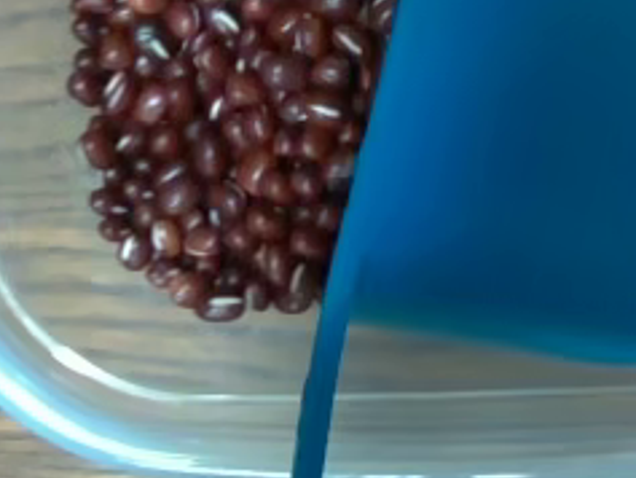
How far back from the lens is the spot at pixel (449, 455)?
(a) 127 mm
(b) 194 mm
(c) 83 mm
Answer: b
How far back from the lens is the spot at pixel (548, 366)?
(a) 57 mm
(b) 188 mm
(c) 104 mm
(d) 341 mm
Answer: b
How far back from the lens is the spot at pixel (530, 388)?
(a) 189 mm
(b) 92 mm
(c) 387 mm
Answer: a
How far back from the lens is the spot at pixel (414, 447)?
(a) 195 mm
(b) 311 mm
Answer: a
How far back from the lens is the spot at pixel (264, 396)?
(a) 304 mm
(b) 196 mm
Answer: b
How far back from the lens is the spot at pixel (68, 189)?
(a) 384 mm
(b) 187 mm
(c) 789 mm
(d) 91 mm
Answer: b
